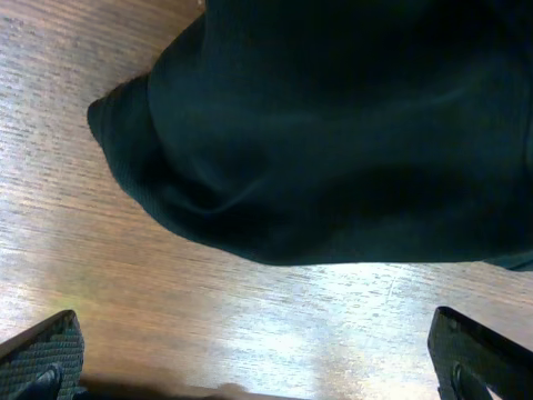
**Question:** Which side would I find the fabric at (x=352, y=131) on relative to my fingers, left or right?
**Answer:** Right

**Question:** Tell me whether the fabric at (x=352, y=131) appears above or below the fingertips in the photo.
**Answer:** Above

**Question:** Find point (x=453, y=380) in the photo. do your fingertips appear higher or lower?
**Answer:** Higher

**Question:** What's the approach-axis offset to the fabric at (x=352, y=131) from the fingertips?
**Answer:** Approximately 5.0 cm

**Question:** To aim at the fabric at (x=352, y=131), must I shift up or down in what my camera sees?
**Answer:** Up

